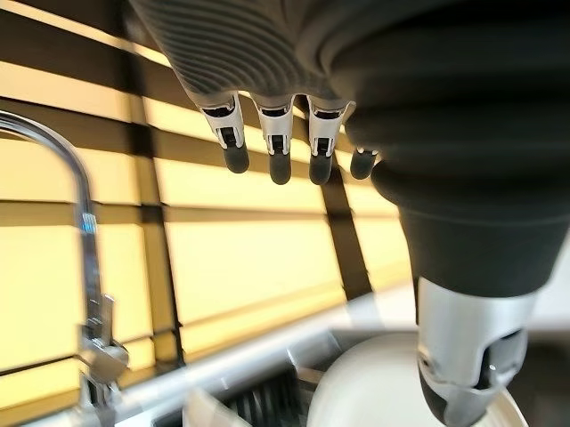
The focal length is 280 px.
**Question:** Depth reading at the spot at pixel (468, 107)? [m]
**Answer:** The depth is 0.054 m.

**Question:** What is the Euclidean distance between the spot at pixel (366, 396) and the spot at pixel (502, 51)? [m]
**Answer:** Just about 0.319 m.

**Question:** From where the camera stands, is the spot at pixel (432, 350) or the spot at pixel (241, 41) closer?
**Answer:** The spot at pixel (241, 41) is in front.

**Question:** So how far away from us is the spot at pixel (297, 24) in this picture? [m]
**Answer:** 0.061 m from the camera.

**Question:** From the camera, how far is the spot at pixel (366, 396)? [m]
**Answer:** Looks like 0.289 m.

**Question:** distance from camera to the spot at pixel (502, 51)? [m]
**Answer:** Looks like 0.046 m.

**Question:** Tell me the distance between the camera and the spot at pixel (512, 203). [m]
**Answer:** Depth: 0.059 m.

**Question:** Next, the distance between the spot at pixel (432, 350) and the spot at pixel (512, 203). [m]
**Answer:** I'd say 0.068 m.

